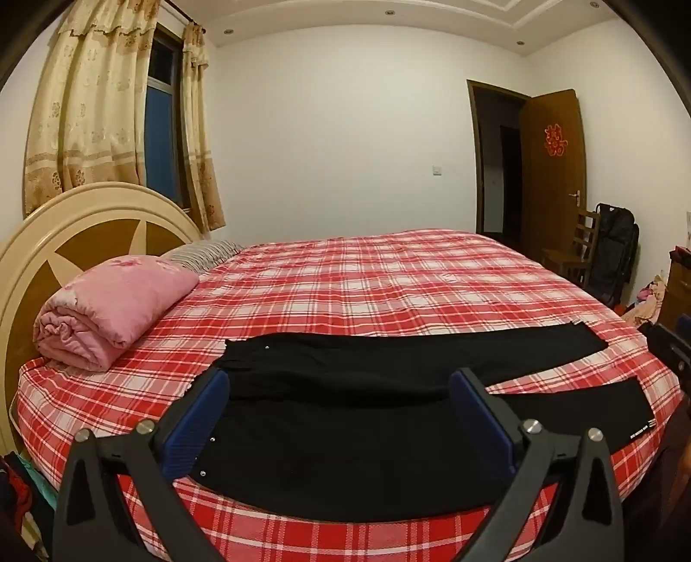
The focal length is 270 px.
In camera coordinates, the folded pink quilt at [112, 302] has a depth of 17.8 inches.
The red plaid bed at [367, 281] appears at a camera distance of 32.2 inches.
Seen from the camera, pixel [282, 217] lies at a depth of 84.6 inches.
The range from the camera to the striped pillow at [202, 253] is 43.2 inches.
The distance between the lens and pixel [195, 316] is 26.3 inches.
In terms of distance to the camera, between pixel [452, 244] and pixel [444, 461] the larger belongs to pixel [452, 244].
